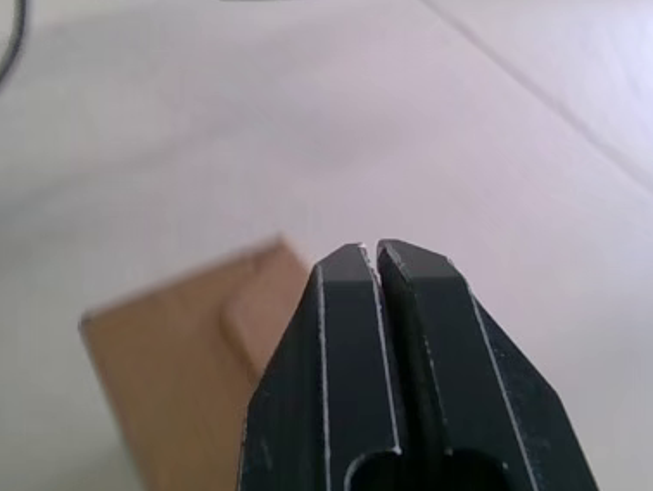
<question>What is the depth value of the surface at (x=405, y=263)? Measure in cm. Just the number.</question>
<answer>8.1</answer>
<question>The surface at (x=510, y=128) — depth? Measure in cm. Just the number.</question>
<answer>33.8</answer>
<question>Looking at this photo, is the surface at (x=524, y=135) farther from the camera than the surface at (x=137, y=395)?</question>
<answer>Yes.</answer>
<question>The surface at (x=517, y=137) — depth? Measure in cm. Just the number.</question>
<answer>33.3</answer>
<question>Judging from the image, how far is the surface at (x=137, y=395) from the surface at (x=337, y=270)? Measure in cm. Just the number.</question>
<answer>10.1</answer>
